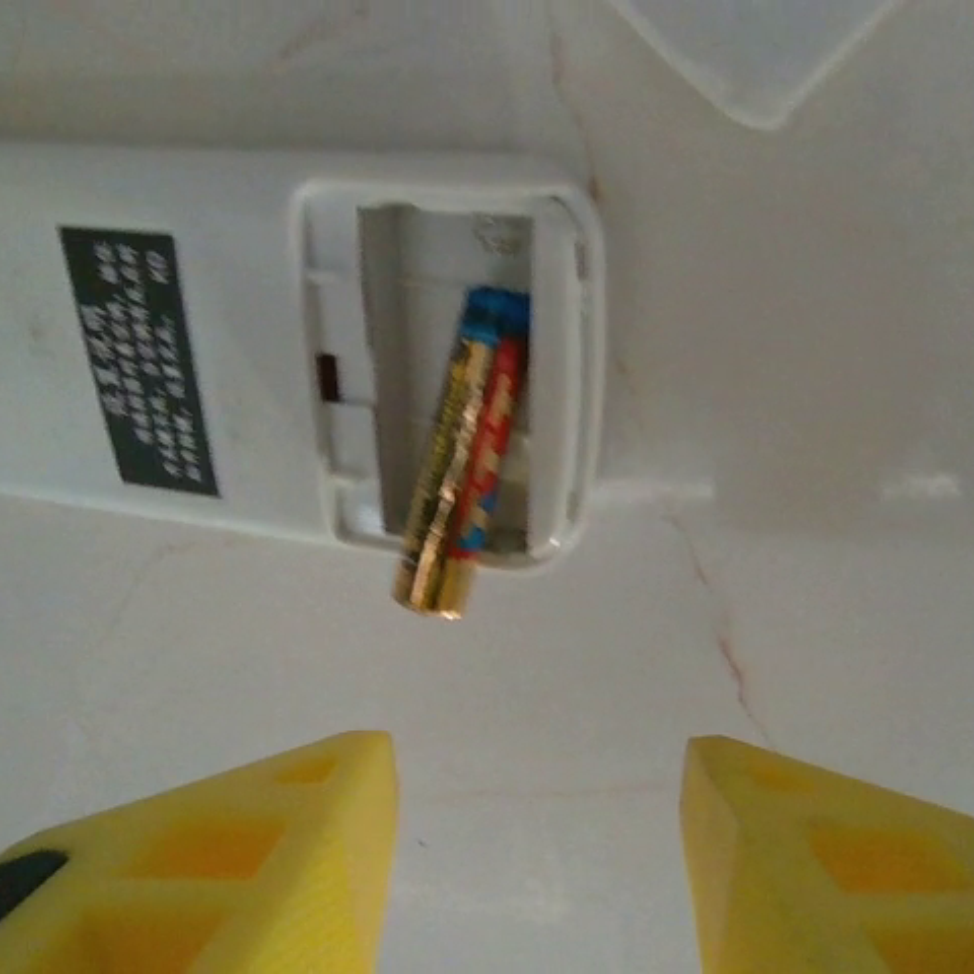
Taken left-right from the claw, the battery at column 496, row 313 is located 0.6 centimeters to the left.
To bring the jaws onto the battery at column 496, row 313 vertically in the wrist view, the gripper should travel 4.7 centimeters up.
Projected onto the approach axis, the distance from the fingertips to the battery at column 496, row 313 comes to 2.8 centimeters.
